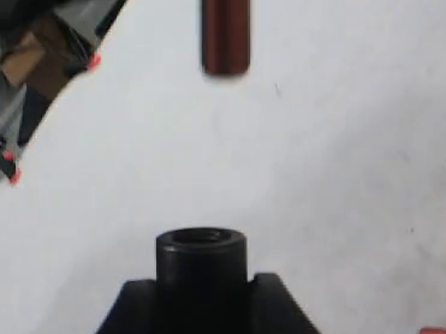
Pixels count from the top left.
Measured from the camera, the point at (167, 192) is 43.5 cm away.
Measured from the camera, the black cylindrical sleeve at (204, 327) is 10.7 cm away.
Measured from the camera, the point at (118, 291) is 41.8 cm away.
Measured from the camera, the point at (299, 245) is 33.5 cm away.
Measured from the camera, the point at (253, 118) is 41.4 cm away.
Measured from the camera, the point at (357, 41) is 39.4 cm away.
